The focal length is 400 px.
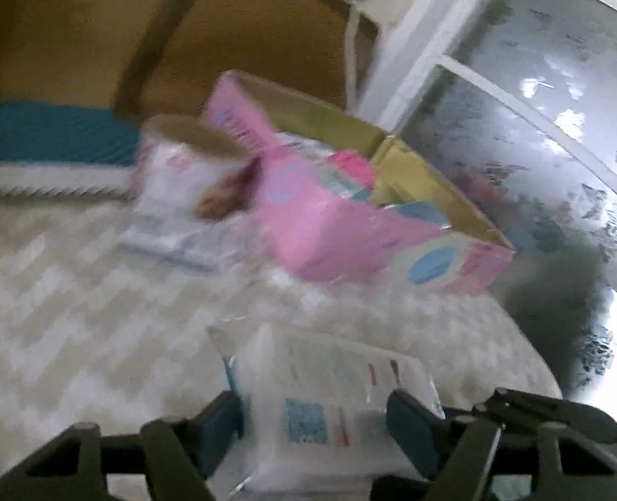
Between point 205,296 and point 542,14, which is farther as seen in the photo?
point 542,14

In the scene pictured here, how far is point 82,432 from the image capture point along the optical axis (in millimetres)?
79

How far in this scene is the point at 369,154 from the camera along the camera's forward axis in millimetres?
616

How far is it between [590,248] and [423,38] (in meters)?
0.45

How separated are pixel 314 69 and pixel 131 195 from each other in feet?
1.32

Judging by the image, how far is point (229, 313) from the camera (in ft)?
0.72

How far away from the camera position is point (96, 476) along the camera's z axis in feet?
0.21

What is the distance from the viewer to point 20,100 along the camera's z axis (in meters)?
0.35

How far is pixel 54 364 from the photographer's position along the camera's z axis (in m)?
0.14

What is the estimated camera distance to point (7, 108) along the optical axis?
0.30 m

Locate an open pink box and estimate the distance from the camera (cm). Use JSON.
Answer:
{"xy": [365, 216], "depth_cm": 26.8}

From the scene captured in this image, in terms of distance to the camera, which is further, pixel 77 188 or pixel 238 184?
pixel 238 184

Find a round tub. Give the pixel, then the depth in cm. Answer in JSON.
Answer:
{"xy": [192, 173], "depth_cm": 25.4}

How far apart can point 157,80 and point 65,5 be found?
16.5 centimetres

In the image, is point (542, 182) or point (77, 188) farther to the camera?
point (542, 182)

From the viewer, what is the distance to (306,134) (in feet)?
1.80

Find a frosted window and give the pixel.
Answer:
(581, 151)

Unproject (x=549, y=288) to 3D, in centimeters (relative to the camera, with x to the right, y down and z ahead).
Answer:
(36.4, 4.8, 52.7)

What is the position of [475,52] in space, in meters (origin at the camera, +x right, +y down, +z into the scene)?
(0.281, -0.354, 0.595)

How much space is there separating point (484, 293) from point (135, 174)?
0.39 meters

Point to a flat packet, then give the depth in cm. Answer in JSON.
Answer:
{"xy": [176, 243], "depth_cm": 23.3}
